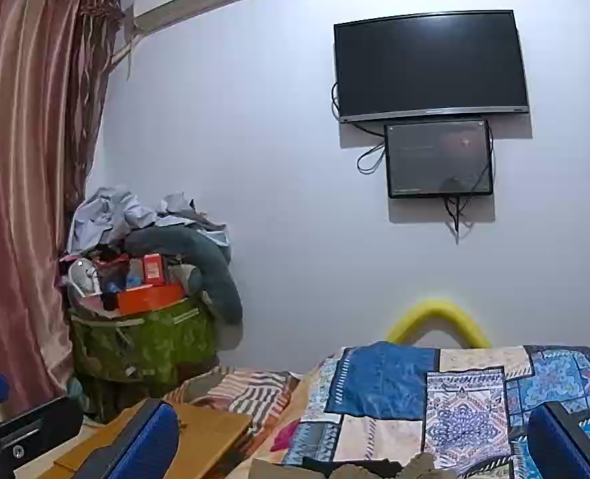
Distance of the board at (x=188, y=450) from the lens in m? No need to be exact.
0.8

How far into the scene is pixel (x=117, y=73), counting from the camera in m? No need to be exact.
2.1

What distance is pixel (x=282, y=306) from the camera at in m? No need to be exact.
1.8

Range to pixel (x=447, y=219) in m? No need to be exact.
1.5

